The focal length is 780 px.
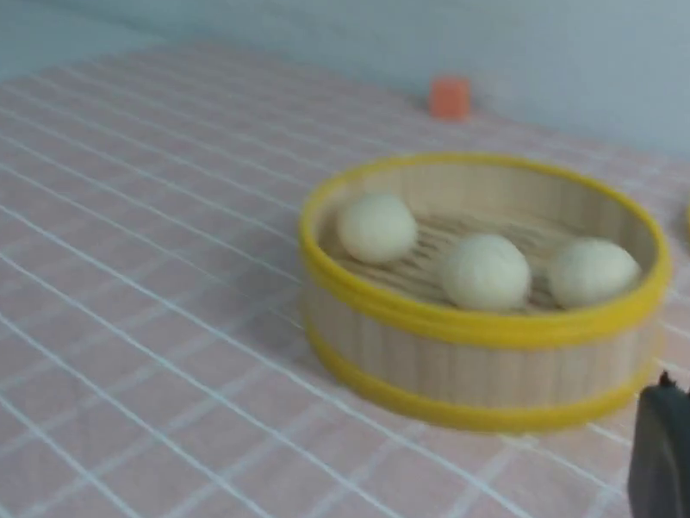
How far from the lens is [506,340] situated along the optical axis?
38.7cm

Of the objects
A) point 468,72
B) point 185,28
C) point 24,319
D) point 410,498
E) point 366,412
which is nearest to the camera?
point 410,498

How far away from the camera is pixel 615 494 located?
1.243 feet

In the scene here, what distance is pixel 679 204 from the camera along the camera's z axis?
65.9 cm

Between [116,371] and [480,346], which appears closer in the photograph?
[480,346]

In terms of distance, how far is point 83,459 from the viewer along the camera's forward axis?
0.410m

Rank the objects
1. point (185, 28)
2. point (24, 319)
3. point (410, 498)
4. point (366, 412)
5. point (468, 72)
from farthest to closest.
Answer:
point (185, 28) → point (468, 72) → point (24, 319) → point (366, 412) → point (410, 498)

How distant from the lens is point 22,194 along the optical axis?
0.703 m

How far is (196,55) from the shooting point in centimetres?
111.7

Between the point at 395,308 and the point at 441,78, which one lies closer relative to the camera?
the point at 395,308

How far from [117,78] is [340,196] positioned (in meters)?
0.619

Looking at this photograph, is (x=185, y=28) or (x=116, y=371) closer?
(x=116, y=371)

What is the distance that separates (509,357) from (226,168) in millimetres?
431

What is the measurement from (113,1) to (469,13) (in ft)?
2.079

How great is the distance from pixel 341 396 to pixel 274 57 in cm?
71.5

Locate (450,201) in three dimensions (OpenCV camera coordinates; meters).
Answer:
(0.077, -0.043, 0.572)

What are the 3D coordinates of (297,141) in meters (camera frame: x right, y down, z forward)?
(-0.049, -0.122, 0.811)

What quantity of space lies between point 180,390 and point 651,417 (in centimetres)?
38.6

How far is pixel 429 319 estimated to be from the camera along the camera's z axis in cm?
39.4

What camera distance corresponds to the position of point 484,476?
39.1cm

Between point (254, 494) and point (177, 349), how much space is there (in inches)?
5.42

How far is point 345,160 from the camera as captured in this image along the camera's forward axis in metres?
0.765

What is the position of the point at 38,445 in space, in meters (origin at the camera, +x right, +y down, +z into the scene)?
(-0.161, 0.098, 0.420)
